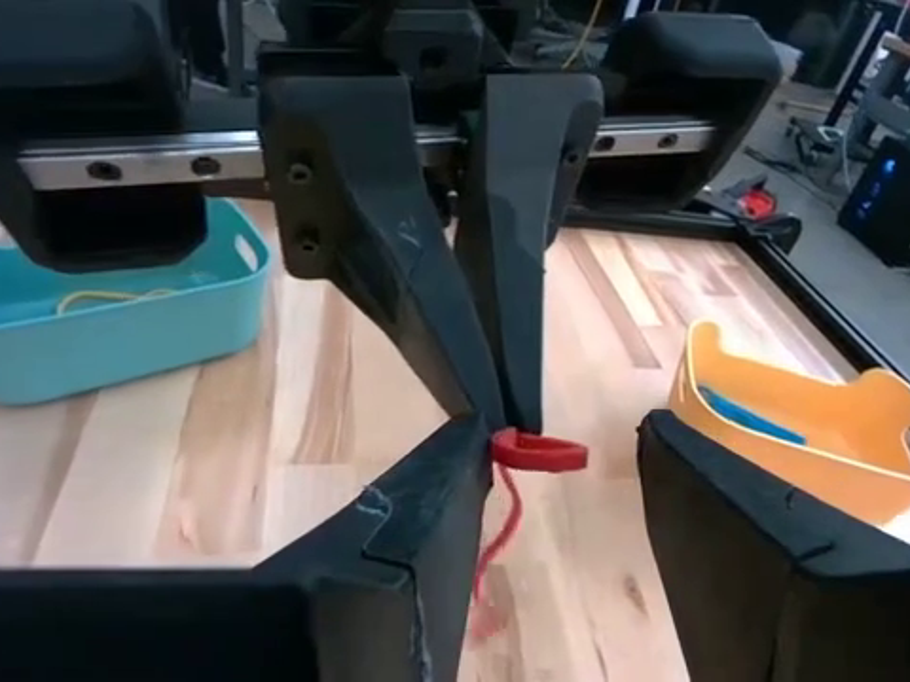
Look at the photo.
- Suppose the yellow basket @ 852,413 gets flicked horizontally so it crosses the whole picture before leaving. Does it go left or right?
- left
- Panning which way, right or left, would carry the yellow basket @ 852,413 out of view before it ever reaches the centre?
- left
